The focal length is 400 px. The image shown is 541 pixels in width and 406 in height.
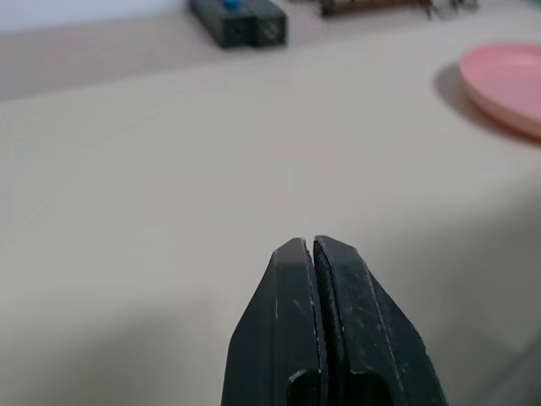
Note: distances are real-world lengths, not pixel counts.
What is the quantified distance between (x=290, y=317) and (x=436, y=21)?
24.28 inches

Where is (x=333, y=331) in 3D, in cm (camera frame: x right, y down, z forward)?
(1.0, 2.1, 6.5)

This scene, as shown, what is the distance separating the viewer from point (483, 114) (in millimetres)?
375

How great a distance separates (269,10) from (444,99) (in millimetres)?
225

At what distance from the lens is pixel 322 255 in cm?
8.2

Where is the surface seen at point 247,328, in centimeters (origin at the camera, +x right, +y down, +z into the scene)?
(-0.4, 2.1, 6.7)

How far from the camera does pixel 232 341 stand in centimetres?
6.6

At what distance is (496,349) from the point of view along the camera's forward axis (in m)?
0.19

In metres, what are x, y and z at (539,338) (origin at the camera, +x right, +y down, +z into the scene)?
(0.136, 0.068, 0.196)

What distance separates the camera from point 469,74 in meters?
0.42

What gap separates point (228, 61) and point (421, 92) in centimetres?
20.8

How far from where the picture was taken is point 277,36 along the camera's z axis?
478 mm

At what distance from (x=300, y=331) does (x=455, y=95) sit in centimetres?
40.1

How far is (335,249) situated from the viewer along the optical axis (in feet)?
0.27

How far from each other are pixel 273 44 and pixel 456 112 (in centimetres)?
22.6

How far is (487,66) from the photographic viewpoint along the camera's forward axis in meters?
0.44

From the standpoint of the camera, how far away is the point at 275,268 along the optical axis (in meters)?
0.08

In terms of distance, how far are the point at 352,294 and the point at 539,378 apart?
0.17 metres
